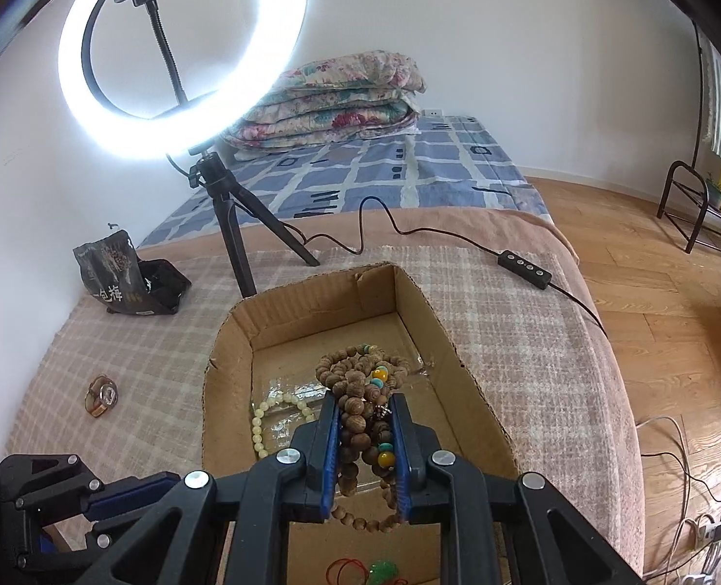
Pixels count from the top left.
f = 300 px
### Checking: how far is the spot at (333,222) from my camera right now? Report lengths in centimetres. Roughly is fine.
Roughly 47 centimetres from the viewpoint.

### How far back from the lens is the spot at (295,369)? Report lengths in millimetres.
It's about 266 millimetres away.

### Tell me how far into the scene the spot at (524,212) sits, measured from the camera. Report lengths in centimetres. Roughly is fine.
Roughly 42 centimetres.

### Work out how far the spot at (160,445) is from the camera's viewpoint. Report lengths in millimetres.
Maybe 223 millimetres.

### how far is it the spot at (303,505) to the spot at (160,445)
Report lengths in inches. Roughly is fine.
Estimated: 11 inches.

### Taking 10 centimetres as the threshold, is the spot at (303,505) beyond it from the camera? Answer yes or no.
No.

